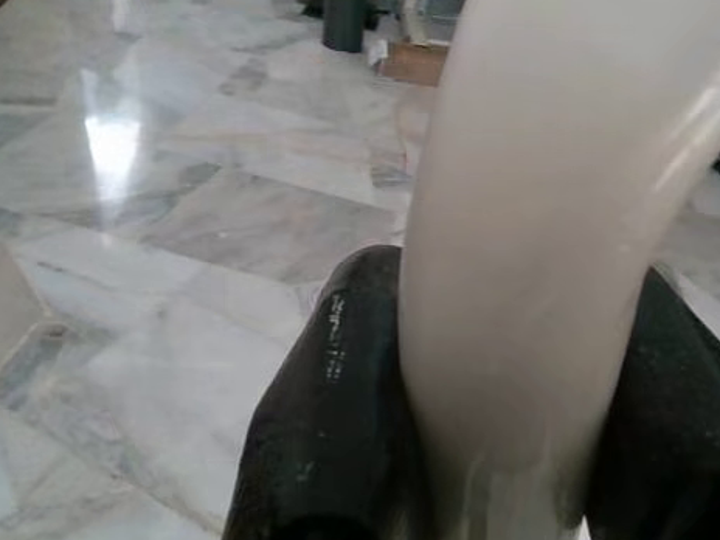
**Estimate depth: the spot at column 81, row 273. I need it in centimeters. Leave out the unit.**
111.2

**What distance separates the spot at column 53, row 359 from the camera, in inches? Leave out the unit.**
38.1

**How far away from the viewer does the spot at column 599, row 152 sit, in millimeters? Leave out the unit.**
85

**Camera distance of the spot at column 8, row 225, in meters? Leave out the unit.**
1.188

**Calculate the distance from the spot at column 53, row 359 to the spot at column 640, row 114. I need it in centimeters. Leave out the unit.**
102.5

